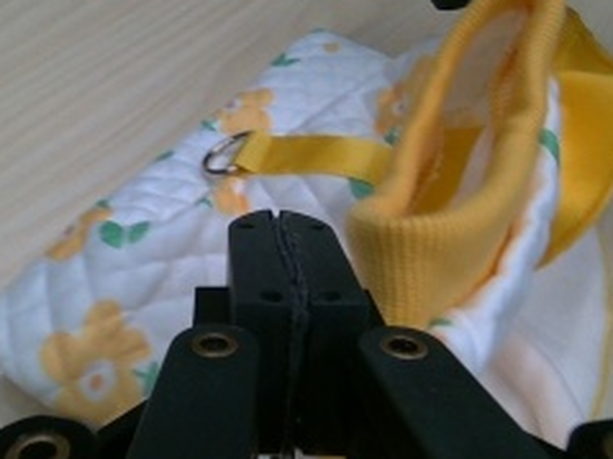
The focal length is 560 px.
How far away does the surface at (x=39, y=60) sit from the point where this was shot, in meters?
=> 0.229 m
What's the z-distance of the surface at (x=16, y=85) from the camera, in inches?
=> 8.6 in
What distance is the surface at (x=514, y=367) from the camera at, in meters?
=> 0.207 m
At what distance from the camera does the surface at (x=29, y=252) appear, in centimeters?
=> 17.7 cm
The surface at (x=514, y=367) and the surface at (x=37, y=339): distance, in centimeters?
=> 15.9 cm
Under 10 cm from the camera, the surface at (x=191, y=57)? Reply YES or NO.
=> NO
